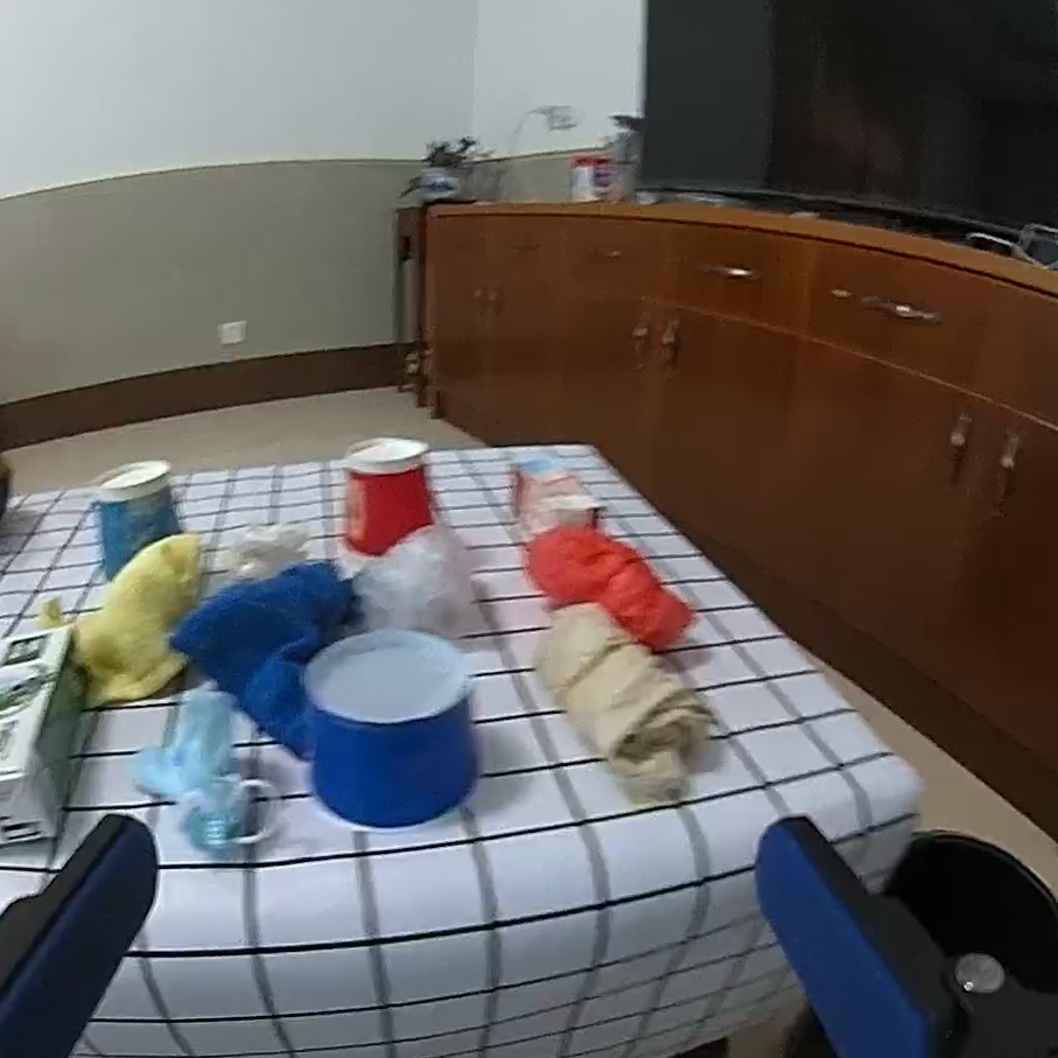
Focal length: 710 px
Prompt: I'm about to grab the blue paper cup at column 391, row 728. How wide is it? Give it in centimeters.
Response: 6.8

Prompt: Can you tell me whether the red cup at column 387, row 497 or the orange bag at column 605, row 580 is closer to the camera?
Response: orange bag

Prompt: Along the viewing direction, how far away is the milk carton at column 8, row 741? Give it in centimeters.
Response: 26.7

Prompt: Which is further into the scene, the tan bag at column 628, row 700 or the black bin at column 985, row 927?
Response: black bin

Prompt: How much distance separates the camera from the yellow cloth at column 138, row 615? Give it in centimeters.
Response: 35.8

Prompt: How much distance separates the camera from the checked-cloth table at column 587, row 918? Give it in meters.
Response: 0.265

